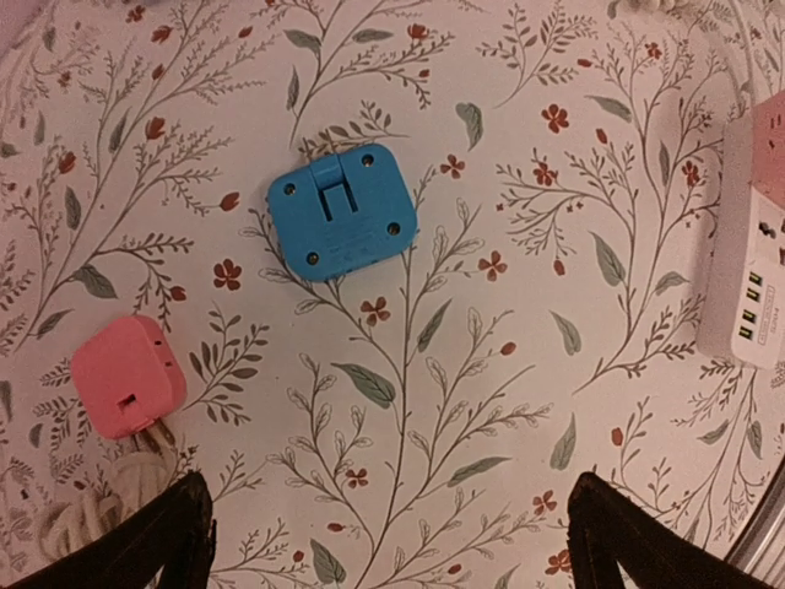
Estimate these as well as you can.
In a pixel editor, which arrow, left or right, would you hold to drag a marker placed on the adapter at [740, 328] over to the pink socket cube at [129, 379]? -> Left
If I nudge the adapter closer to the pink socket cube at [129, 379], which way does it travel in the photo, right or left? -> Left
